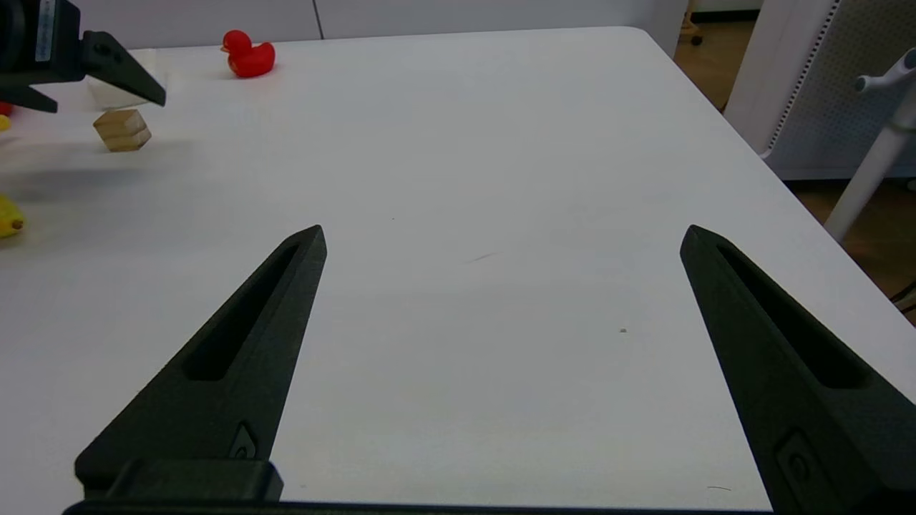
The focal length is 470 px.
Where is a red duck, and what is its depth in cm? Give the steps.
Pixel: (247, 55)
Endpoints: (237, 77), (252, 43)
Size in pixels = sqrt((252 - 237)^2 + (77 - 43)^2) = 37 px
True size ≈ 4.6 cm
Depth = focal length * true size / size in pixels = 470 * 4.6 / 37 = 58.4 cm
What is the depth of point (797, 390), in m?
0.085
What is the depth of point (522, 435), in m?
0.239
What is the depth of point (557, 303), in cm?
30.2
